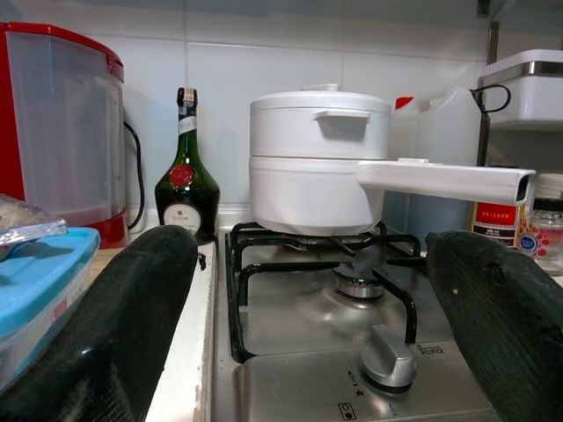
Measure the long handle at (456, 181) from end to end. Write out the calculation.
Real size ≈ 17.3 cm
Edges: (356, 172), (532, 188)
Size in the image = √((532 − 356)² + (188 − 172)²) = 177 px
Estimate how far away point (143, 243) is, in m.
0.08
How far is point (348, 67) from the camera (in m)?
0.67
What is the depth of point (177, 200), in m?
0.52
